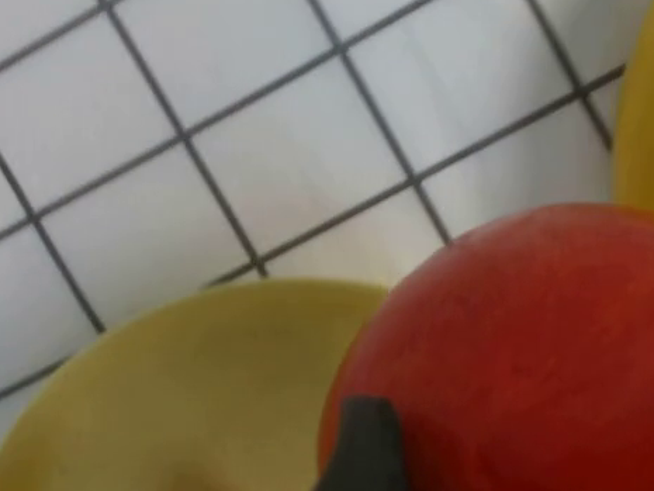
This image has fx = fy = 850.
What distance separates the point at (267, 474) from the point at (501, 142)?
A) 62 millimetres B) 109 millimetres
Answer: B
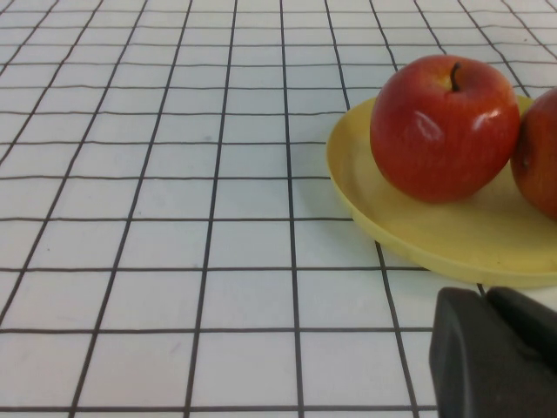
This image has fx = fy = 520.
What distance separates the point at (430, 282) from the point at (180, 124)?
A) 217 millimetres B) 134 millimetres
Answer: A
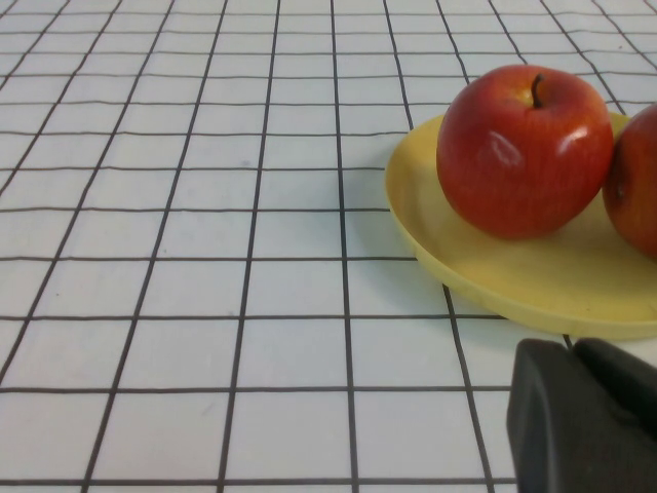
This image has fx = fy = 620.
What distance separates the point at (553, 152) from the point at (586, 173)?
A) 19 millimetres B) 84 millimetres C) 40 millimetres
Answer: A
